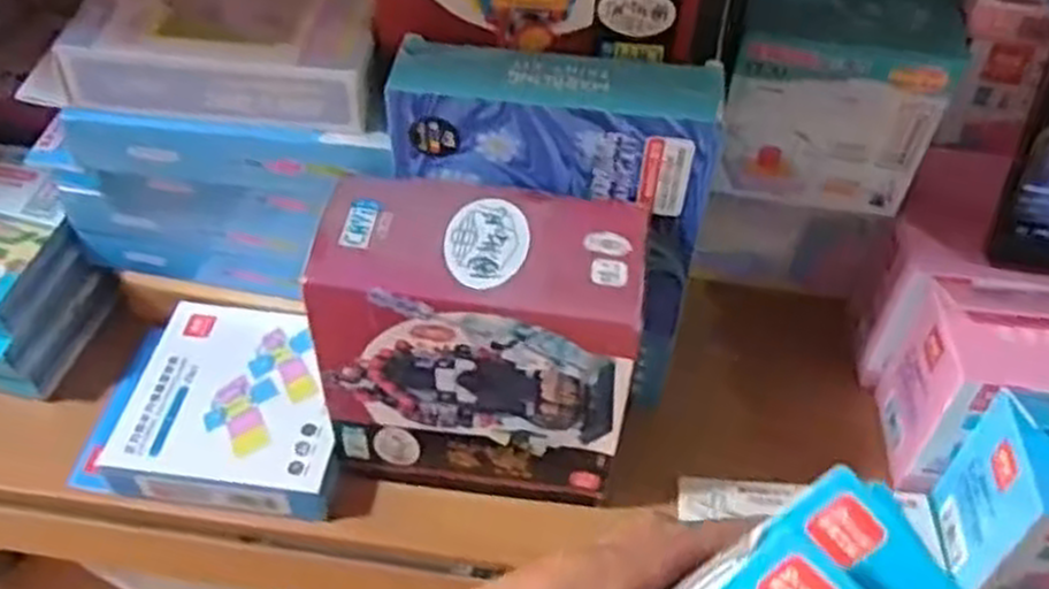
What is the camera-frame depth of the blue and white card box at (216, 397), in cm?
48.9
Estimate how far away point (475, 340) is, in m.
0.402
